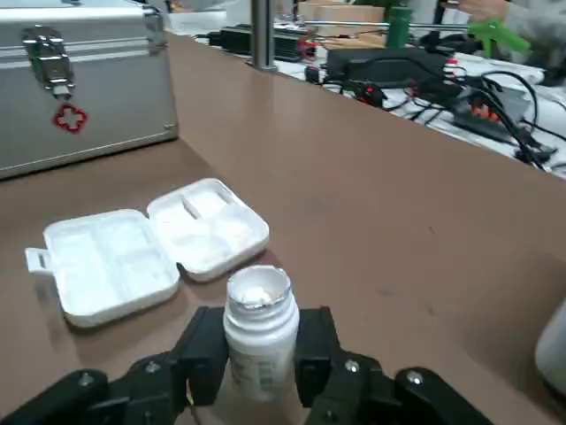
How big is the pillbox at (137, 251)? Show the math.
Physical size: about 15.2 cm
Edges: (55, 281), (252, 210)
Size in the image = sqrt((252 - 55)^2 + (281 - 210)^2) = 209 px
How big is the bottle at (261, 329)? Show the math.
Physical size: about 5.3 cm
Edges: (261, 266), (261, 401)
Size in the image = 401 - 266 = 135 px
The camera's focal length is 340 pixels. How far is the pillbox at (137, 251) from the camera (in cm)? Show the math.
Distance from the camera = focal length * physical size / size in the image = 340 * 15.2 / 209 = 24.7 cm
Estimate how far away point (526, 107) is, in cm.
51.4
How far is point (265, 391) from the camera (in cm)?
12.9
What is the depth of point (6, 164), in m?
0.36
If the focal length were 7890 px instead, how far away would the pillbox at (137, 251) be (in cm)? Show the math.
Distance from the camera = focal length * physical size / size in the image = 7890 * 15.2 / 209 = 573.8 cm
